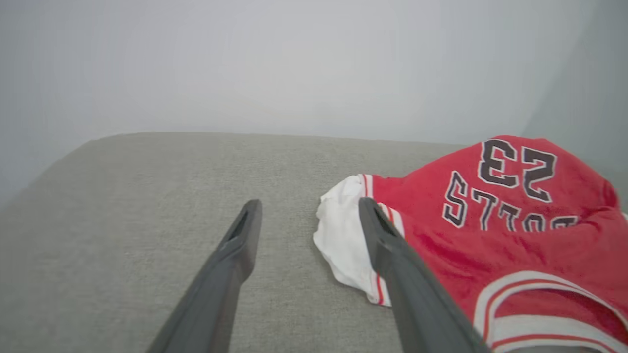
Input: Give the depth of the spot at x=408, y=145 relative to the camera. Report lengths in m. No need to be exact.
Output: 0.43
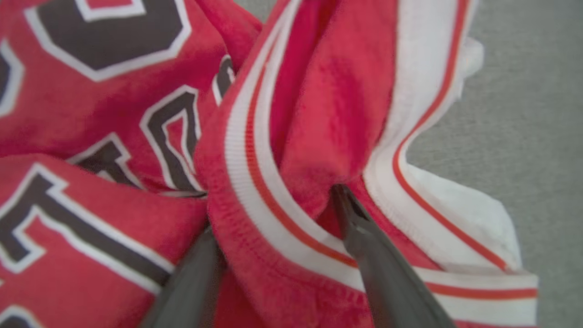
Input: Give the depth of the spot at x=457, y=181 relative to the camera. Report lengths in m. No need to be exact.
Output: 0.12
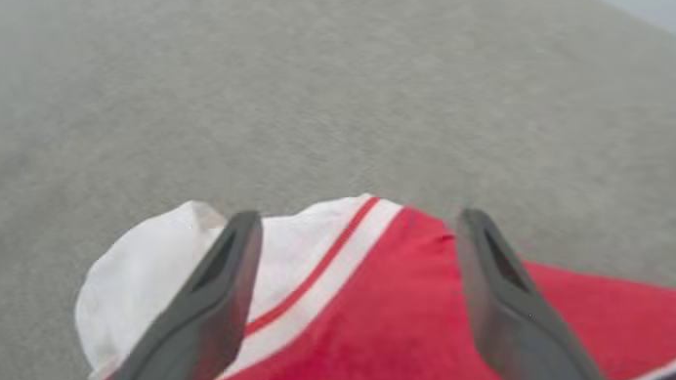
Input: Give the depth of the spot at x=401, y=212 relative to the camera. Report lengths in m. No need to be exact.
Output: 0.19
